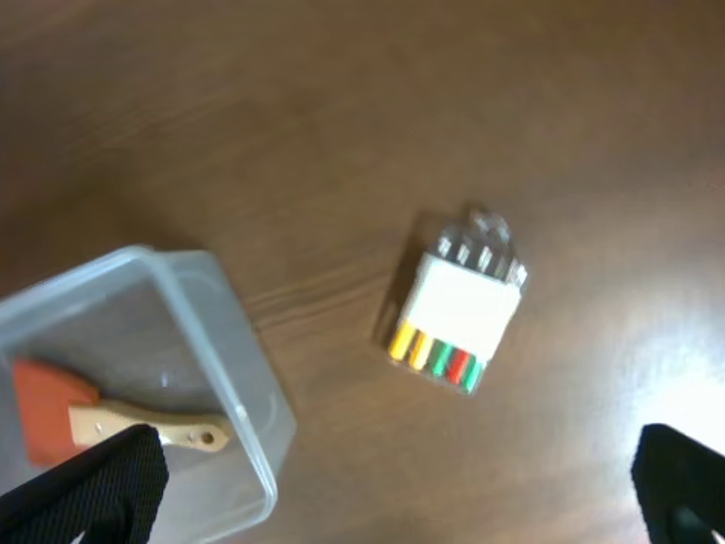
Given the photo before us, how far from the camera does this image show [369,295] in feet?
1.235

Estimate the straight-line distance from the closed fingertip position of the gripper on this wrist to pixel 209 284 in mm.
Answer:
281

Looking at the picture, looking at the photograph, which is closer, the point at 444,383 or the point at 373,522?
the point at 444,383

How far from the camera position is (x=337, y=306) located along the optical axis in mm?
381

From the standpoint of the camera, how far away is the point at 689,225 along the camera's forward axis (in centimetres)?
34.1

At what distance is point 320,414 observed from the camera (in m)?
0.397

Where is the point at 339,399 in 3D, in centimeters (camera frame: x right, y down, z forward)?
(-1.8, 10.2, 39.3)

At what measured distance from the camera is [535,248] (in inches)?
14.02

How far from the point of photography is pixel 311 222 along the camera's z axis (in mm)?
373

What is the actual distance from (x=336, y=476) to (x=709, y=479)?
37.0cm

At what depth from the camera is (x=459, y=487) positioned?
1.289 ft

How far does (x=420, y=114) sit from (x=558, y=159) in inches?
4.11

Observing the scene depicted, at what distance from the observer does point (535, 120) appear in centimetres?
34.3

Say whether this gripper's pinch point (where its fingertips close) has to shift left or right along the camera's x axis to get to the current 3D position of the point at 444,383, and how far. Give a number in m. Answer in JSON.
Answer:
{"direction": "right", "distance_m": 0.059}

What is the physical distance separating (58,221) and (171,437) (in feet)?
0.630

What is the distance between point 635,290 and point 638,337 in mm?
36

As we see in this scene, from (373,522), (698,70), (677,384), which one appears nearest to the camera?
(698,70)

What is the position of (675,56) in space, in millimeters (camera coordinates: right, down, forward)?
(218, -150, 325)

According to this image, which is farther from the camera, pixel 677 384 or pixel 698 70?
pixel 677 384

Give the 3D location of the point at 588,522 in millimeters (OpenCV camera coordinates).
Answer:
(183, 203, 385)

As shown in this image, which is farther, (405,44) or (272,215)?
(272,215)

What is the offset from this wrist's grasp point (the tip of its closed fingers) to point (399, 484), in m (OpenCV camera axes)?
(0.025, 0.139, 0.304)

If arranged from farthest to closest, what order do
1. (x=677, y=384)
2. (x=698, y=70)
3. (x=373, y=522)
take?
(x=373, y=522) > (x=677, y=384) > (x=698, y=70)

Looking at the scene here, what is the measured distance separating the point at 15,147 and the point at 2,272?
0.332 ft

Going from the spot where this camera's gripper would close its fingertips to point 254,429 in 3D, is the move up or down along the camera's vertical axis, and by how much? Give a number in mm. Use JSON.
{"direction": "down", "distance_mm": 61}

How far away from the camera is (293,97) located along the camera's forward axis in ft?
1.184

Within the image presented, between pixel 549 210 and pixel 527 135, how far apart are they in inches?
2.23
